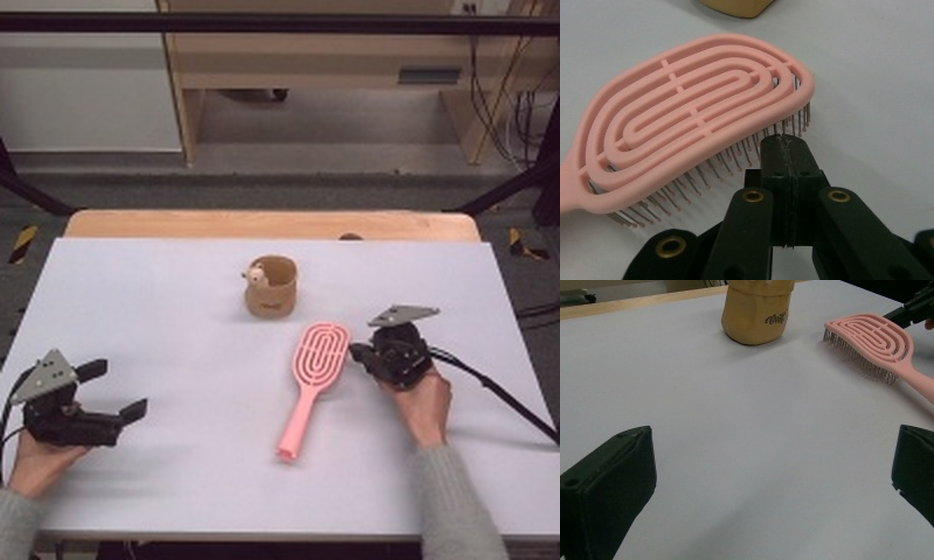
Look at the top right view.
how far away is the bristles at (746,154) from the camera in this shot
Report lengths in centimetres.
11.5 cm
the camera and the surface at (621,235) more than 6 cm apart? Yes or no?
yes
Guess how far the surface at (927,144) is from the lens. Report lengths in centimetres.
12.3 cm
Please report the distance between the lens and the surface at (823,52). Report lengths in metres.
0.163 m
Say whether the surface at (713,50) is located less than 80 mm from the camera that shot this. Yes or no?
no
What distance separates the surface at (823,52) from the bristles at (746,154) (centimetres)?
9.5 cm
